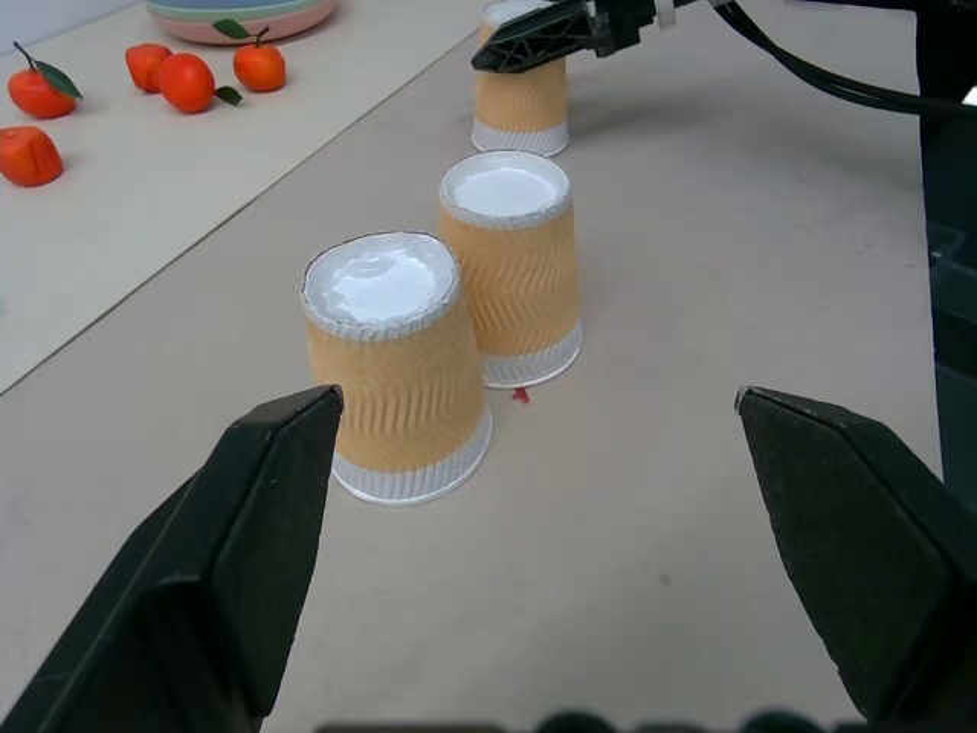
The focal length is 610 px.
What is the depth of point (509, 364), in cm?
26.9
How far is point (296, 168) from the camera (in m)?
0.42
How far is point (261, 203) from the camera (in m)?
0.39
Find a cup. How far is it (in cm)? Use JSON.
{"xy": [388, 319], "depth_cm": 19.5}
